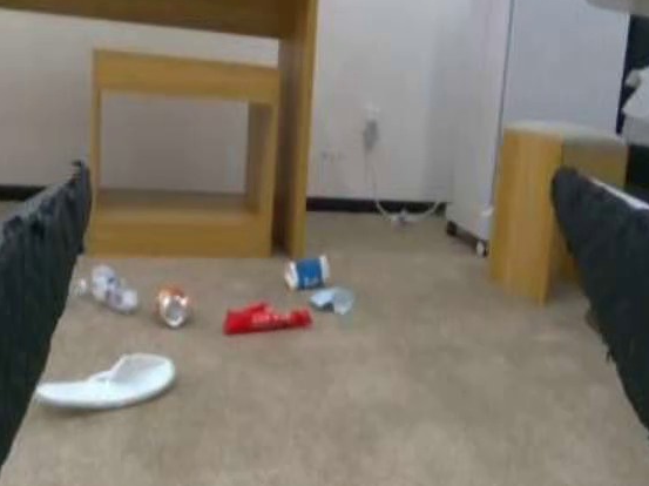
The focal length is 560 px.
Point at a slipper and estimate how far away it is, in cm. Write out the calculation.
Location: (139, 378)
Opposite edges: (56, 405), (173, 364)
Span in the image = √((173 - 56)² + (405 - 364)²) = 124 px
Real span ≈ 22.6 cm
Distance from the camera = focal length · real span / span in the image = 560 · 22.6 / 124 = 102.1 cm
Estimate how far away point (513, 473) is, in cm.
96.4
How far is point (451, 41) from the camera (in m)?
2.594
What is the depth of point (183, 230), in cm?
177.4
